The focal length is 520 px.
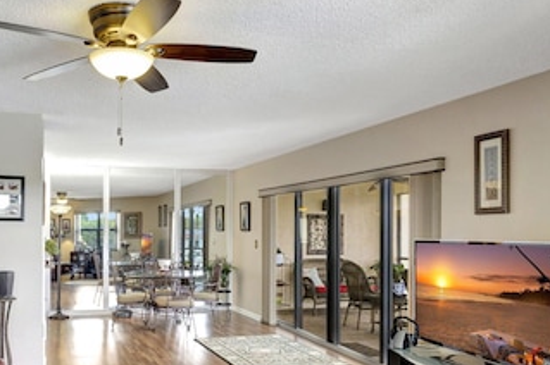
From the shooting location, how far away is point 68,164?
7706 mm

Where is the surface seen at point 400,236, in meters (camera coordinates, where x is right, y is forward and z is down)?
(1.14, 5.25, 0.53)

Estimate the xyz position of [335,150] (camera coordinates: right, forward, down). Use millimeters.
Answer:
(605, 5981, -332)

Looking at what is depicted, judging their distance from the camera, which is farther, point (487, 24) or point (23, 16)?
point (487, 24)

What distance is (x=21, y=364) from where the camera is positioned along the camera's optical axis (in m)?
4.18

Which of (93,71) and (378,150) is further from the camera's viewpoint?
(378,150)

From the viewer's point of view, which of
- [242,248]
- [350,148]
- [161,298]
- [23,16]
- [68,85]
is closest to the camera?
[23,16]

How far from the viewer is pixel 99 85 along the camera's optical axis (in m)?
3.54

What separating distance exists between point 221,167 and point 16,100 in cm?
496

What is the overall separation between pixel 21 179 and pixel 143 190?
738 centimetres

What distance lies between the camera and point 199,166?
8.39m

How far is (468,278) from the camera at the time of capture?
3.62 metres

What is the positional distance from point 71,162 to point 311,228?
373cm

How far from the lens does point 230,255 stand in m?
8.78

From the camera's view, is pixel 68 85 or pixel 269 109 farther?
pixel 269 109

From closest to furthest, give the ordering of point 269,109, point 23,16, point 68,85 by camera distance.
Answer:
point 23,16 < point 68,85 < point 269,109

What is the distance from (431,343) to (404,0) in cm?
239

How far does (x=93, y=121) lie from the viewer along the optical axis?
15.5 ft

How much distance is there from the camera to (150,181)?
10.2 metres

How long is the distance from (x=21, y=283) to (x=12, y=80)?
1876mm

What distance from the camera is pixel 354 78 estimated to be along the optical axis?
3.69 metres

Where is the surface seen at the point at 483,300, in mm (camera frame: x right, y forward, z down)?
(1243, 3500, 741)

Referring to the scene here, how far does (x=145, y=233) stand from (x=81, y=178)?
416cm
